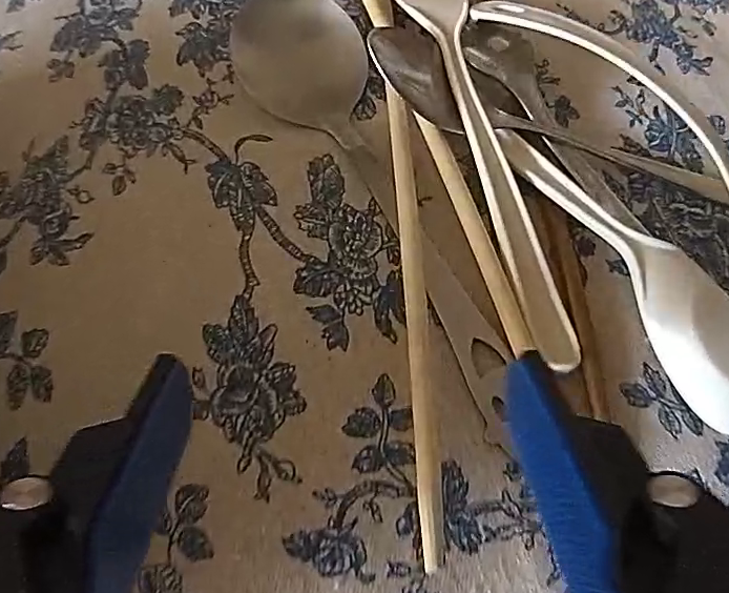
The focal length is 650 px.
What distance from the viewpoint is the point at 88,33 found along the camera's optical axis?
0.206 meters

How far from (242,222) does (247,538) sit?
8.6cm

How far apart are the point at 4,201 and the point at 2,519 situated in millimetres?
137

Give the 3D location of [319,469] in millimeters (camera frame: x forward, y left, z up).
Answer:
(151, 10, -42)

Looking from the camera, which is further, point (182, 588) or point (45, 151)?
point (45, 151)

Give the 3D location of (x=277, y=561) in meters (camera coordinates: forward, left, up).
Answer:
(0.142, 0.020, -0.063)

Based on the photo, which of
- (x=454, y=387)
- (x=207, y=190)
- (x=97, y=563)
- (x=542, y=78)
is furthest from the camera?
(x=542, y=78)

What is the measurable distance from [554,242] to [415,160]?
47 millimetres

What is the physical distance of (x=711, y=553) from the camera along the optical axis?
67 mm

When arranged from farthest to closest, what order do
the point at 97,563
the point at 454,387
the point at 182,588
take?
the point at 454,387
the point at 182,588
the point at 97,563

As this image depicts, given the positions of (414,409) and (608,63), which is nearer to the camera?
(414,409)

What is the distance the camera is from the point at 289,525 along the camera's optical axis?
0.146 metres

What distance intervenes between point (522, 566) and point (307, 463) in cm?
5.8

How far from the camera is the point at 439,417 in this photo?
0.517ft

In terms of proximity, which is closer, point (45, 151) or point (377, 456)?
point (377, 456)

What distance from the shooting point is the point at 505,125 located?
7.16 inches

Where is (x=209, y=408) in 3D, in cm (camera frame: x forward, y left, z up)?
(15.7, 3.8, -2.8)

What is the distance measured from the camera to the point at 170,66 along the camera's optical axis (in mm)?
201

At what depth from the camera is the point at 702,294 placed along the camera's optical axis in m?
0.153

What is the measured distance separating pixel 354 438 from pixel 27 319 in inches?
3.73

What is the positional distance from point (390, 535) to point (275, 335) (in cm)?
5.8

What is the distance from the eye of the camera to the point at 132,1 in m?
0.215

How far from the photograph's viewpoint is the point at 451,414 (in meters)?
0.158
